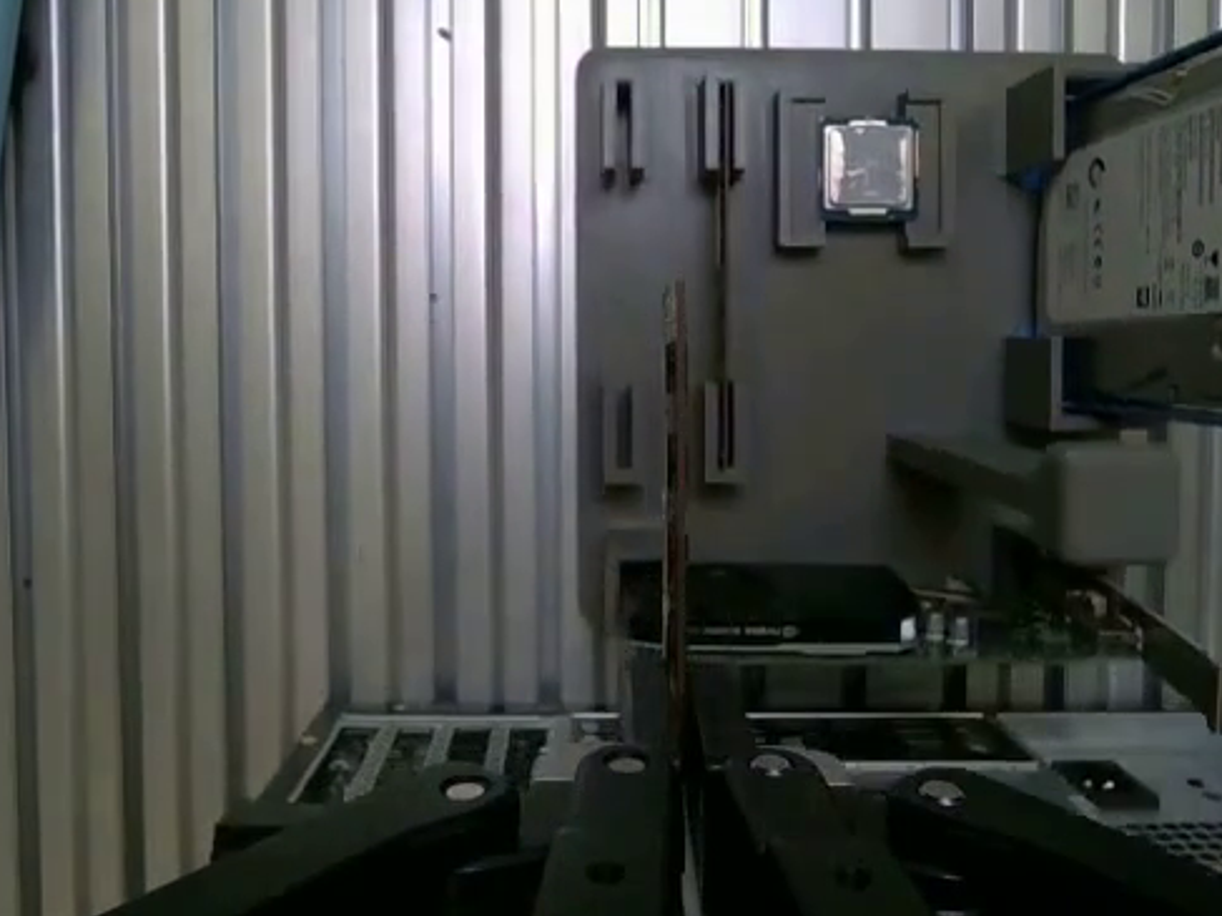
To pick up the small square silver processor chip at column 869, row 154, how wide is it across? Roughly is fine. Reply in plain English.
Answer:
The small square silver processor chip at column 869, row 154 has a width of 3 cm.
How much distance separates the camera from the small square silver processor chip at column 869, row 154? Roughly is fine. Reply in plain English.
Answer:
The camera sees the small square silver processor chip at column 869, row 154 at a depth of 35 cm.
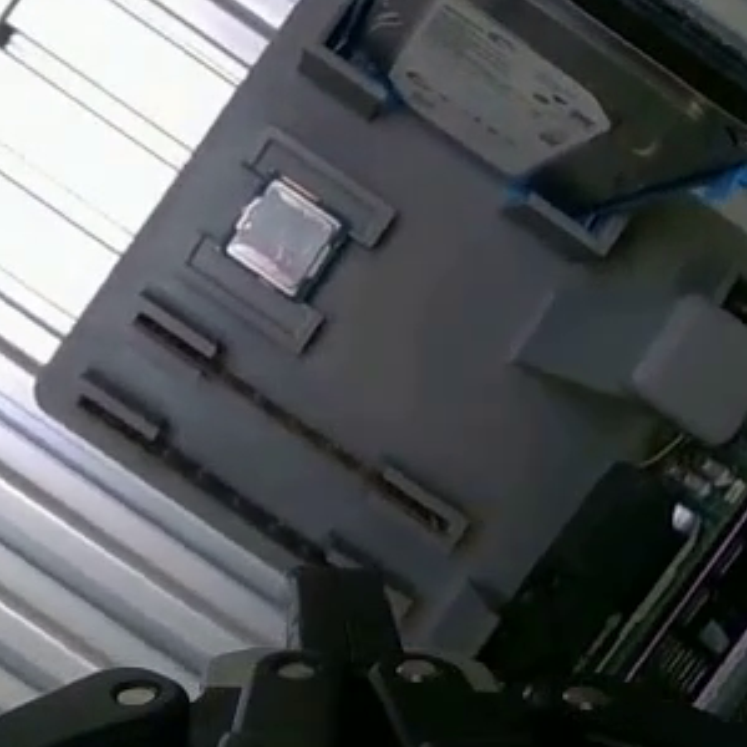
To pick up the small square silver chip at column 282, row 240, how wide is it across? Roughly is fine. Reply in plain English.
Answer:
The small square silver chip at column 282, row 240 has a width of 3 cm.
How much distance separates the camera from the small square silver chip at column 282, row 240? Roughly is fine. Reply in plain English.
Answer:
The camera sees the small square silver chip at column 282, row 240 at a depth of 36 cm.
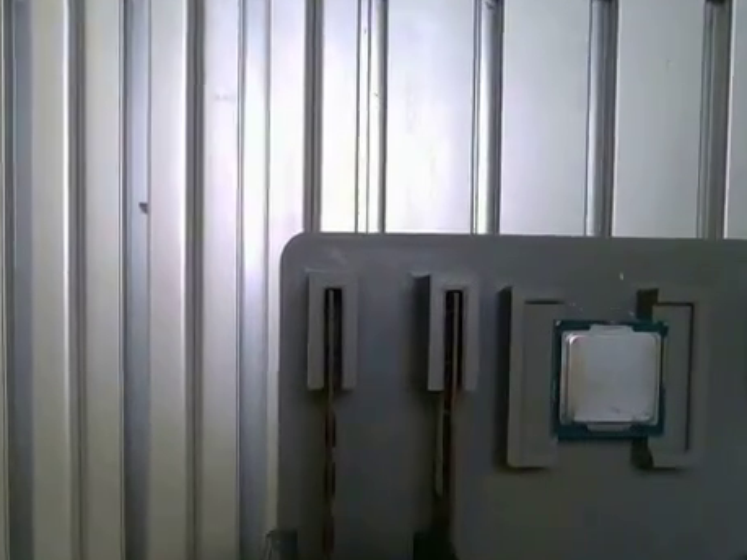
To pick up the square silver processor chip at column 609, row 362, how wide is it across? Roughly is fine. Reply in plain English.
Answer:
The square silver processor chip at column 609, row 362 has a width of 3 cm.
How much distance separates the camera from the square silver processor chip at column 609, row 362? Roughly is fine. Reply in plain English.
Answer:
The camera sees the square silver processor chip at column 609, row 362 at a depth of 20 cm.
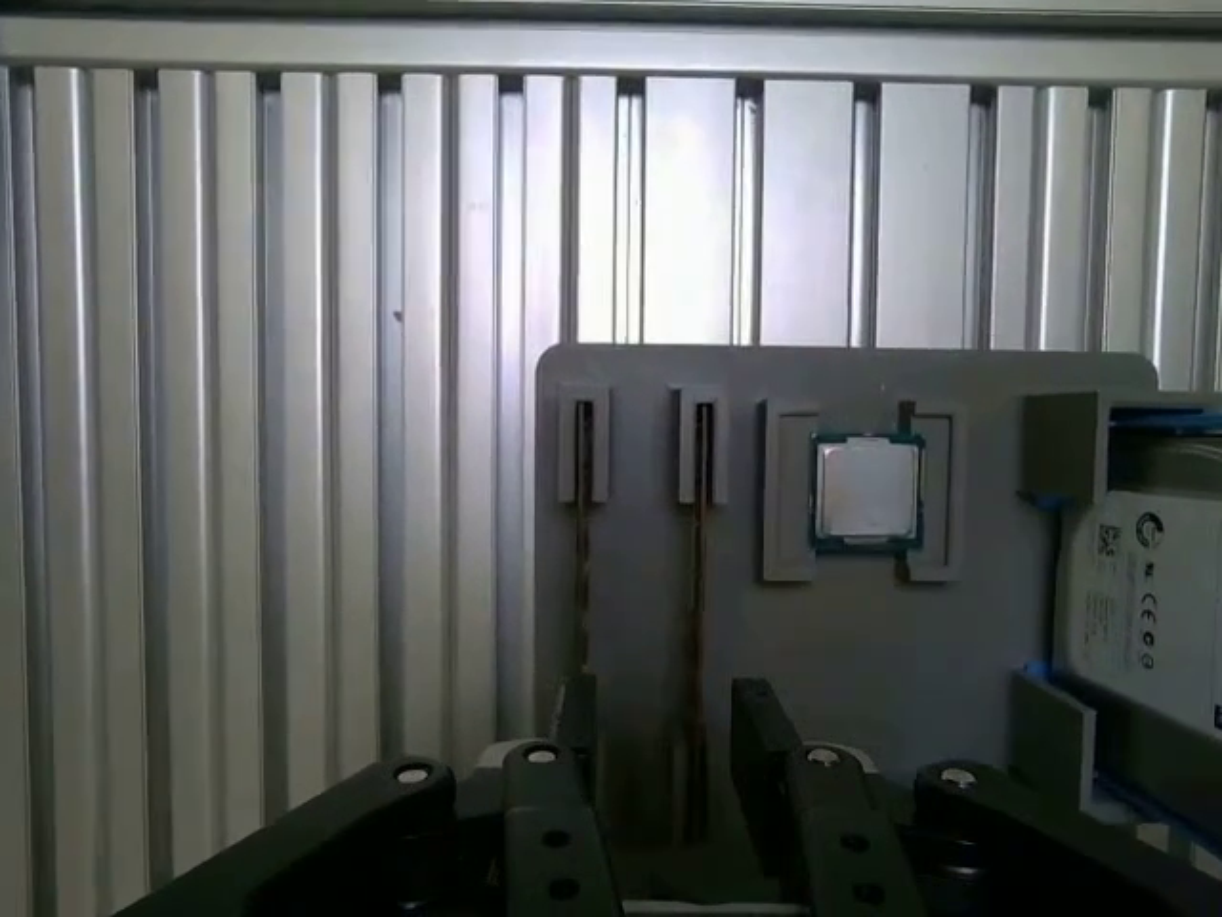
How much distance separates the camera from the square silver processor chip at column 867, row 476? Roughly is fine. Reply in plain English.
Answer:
The camera sees the square silver processor chip at column 867, row 476 at a depth of 23 cm.
